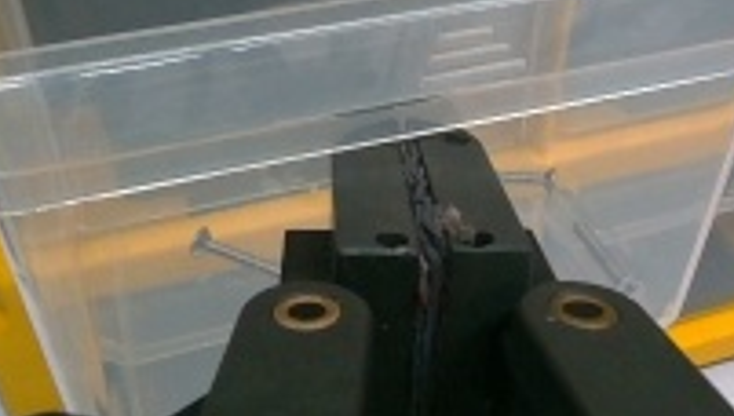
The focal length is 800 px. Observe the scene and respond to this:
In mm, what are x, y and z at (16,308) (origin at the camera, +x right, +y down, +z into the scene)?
(-75, 22, 168)

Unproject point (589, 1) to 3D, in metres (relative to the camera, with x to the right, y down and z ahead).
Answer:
(0.025, -0.024, 0.090)

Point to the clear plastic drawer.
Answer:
(374,89)

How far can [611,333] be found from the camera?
7.4 centimetres

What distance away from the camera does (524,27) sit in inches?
3.54

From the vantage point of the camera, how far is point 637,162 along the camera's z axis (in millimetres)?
149

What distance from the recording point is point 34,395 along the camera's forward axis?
0.610ft

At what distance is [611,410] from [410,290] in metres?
0.03

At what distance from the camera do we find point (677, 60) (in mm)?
99

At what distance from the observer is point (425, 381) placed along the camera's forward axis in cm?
8.7

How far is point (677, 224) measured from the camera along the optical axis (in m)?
0.16

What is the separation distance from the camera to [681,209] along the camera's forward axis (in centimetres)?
15.7
